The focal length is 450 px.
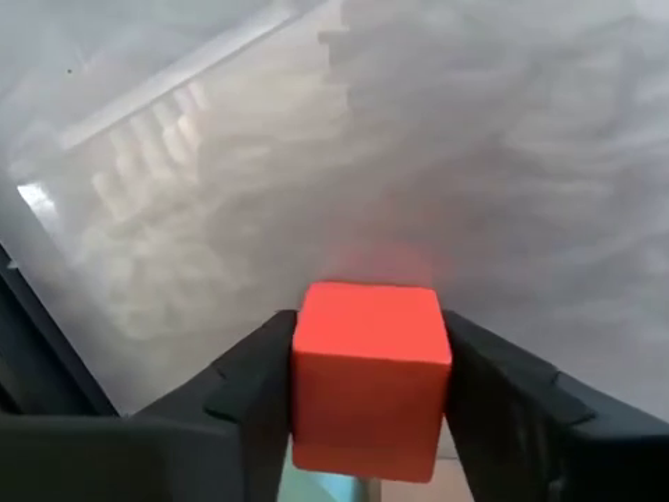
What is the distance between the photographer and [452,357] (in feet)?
0.284

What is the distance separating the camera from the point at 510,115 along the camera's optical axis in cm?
9.4

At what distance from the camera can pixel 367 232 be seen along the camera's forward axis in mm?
106

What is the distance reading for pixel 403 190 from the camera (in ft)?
0.333

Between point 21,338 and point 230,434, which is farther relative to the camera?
point 21,338

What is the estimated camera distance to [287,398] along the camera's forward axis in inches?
3.48

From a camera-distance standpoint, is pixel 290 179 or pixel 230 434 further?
pixel 290 179

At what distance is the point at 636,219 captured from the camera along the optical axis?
9.9 centimetres

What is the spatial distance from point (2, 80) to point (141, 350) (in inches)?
3.01

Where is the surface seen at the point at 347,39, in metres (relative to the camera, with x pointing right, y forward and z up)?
(0.002, 0.092, 0.043)

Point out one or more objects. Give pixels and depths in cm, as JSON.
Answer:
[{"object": "red cube", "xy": [368, 375], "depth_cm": 8.4}]

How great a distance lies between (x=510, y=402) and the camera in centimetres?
6.8

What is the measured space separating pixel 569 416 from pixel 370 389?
1.38 inches

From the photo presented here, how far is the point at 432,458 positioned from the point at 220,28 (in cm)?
9.7

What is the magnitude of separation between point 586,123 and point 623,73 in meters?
0.011

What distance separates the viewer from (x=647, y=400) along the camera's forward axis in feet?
0.374

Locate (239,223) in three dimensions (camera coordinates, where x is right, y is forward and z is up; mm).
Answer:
(-23, 109, 7)
